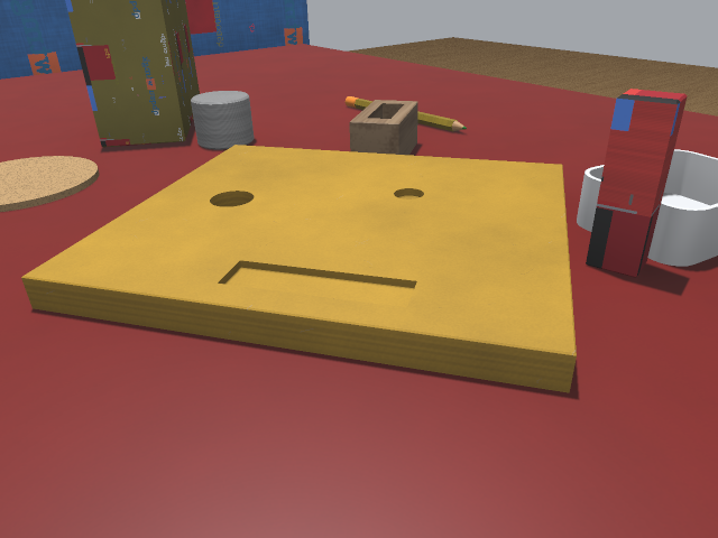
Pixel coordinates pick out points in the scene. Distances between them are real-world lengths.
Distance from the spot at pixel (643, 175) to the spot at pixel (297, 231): 5.3 inches
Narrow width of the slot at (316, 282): 0.7 inches
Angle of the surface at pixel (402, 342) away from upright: 0°
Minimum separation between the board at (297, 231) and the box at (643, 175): 0.4 inches
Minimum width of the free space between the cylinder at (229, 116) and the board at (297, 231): 1.6 inches
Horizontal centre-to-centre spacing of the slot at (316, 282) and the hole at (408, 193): 3.6 inches
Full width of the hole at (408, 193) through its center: 0.6 inches
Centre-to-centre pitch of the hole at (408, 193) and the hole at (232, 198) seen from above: 3.4 inches
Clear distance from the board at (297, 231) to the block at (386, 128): 0.5 inches
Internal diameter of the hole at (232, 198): 0.8 inches
